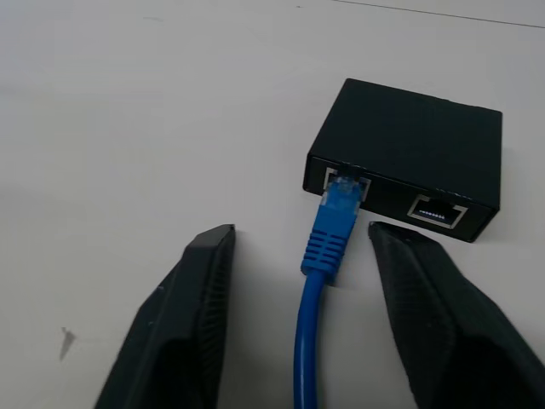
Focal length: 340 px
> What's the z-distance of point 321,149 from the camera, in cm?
about 10.8 cm
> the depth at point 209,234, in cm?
about 9.4 cm
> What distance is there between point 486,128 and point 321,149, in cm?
about 5.7 cm
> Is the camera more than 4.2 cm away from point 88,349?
yes
